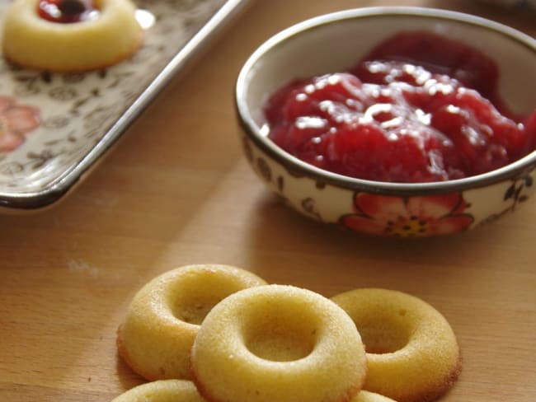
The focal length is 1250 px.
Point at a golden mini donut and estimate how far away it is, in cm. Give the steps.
Location: (175, 317)
Edge pixels: (127, 363), (226, 266)
Size in pixels = sqrt((226 - 127)**2 + (363 - 266)**2) = 139 px
Physical size ~ 6.0 cm
Distance from the camera = focal length * physical size / size in pixels = 1250 * 6.0 / 139 = 54.0 cm
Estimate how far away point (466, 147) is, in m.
0.58
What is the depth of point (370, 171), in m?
0.57
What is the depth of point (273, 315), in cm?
50.9
